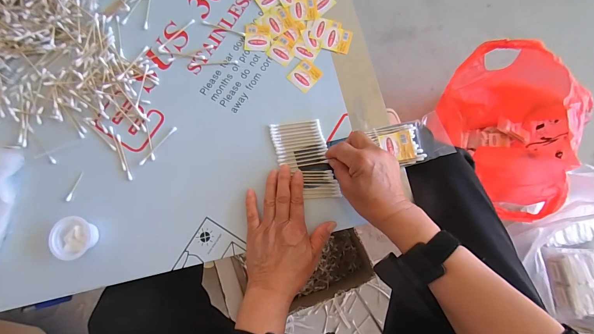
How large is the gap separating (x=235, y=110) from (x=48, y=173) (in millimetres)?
280

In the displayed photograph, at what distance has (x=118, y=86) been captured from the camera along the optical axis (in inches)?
16.38

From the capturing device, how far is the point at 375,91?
41.8cm

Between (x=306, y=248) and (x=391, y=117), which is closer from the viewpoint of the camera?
(x=306, y=248)

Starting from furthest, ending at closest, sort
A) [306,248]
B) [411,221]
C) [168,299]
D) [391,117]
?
[391,117] → [168,299] → [306,248] → [411,221]

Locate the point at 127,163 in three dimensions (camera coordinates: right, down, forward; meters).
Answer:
(-0.244, -0.005, 0.406)

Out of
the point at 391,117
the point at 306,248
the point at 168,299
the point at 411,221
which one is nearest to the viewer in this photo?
the point at 411,221

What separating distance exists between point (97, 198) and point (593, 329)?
0.92m

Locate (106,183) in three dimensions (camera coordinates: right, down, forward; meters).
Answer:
(-0.272, 0.023, 0.402)

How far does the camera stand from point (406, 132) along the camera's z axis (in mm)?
397

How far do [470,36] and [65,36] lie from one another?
1.08m

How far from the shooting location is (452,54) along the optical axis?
909 mm

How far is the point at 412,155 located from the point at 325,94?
0.507 feet

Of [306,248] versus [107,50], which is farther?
[107,50]

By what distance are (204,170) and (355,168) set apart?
21.6cm

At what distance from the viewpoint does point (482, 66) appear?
0.74 m

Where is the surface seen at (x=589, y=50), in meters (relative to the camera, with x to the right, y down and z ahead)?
(0.940, -0.373, 0.905)

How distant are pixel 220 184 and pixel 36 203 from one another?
10.43 inches

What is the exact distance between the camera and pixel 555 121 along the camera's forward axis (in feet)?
2.46

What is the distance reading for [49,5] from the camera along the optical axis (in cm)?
43.4

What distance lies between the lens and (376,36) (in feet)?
3.05

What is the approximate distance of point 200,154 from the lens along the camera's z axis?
40.9cm

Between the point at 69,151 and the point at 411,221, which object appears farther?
the point at 69,151
